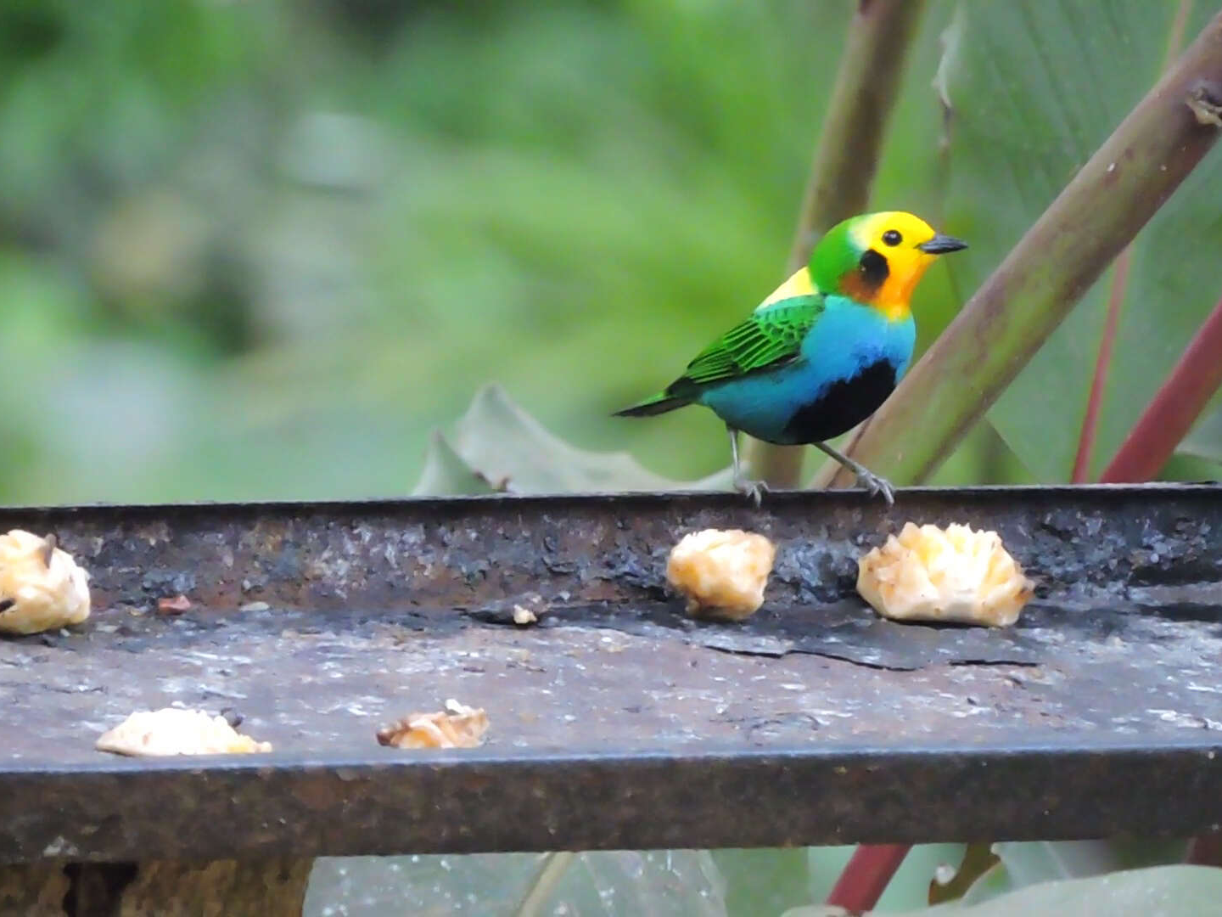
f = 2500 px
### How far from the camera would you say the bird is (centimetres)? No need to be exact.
84 centimeters

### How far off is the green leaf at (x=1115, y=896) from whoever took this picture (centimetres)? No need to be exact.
72 centimeters

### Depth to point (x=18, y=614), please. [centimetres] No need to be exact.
69 centimeters

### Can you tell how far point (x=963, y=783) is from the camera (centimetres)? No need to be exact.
57 centimeters

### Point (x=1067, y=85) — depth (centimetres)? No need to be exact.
98 centimeters

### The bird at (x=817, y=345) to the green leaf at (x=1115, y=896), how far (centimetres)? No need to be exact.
22 centimeters

